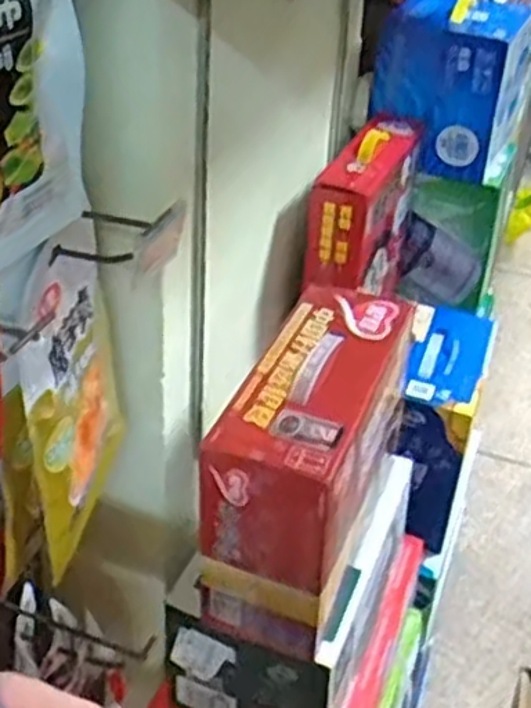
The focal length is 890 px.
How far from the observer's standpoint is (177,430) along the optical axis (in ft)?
2.885

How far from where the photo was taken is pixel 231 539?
74.4 cm

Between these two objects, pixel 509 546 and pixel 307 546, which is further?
pixel 509 546

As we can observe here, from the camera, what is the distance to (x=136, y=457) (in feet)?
2.894

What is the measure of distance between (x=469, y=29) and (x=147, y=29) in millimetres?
641

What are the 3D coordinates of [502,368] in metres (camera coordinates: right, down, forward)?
(0.678, 0.037, 2.624)

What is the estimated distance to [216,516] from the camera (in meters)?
0.735

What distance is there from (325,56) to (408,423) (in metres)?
0.456

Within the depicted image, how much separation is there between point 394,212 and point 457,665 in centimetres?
94.8

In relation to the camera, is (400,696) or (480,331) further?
(480,331)

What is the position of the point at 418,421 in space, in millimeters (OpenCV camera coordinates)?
(185, 80, 1117)

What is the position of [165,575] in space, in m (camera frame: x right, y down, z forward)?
(-0.109, 0.236, 0.988)

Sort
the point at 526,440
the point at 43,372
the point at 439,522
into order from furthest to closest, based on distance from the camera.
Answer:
1. the point at 526,440
2. the point at 439,522
3. the point at 43,372

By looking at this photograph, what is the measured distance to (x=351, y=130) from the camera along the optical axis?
3.946 ft

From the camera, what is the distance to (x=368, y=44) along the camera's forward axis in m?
1.207

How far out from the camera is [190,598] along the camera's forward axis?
83.5 cm

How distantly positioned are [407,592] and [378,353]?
0.406 meters

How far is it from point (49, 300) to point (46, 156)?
0.115 meters

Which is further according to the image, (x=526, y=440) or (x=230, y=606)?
(x=526, y=440)

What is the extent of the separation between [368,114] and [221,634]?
70.0 centimetres

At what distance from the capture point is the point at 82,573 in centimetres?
98.3

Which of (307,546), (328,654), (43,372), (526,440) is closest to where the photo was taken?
(43,372)

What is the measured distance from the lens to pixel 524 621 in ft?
6.030
